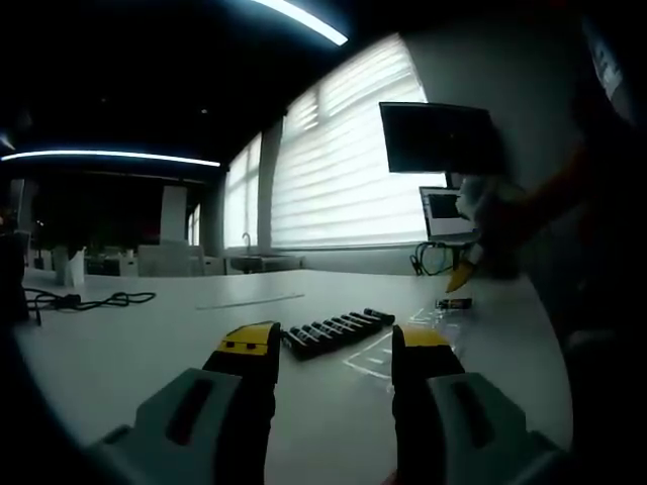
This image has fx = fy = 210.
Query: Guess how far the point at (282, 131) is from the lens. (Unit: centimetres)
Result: 259.4 cm
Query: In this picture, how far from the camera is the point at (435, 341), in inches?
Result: 3.3 in
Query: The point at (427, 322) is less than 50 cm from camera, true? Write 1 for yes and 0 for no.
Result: 1
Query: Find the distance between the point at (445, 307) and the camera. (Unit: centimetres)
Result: 37.1 cm
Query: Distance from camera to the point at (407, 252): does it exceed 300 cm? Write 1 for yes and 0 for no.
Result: 0
